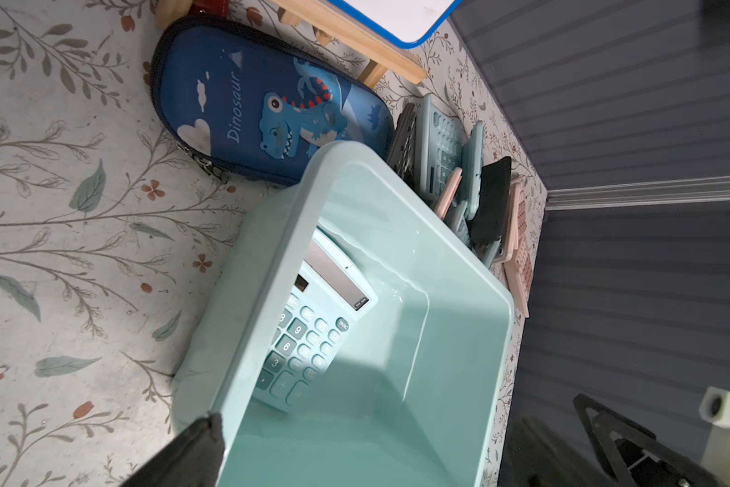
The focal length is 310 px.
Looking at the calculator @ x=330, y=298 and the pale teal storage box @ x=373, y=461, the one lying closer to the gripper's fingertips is the calculator.
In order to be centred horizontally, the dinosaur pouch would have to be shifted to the right.
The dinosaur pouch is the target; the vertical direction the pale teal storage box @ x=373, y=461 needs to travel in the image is up.
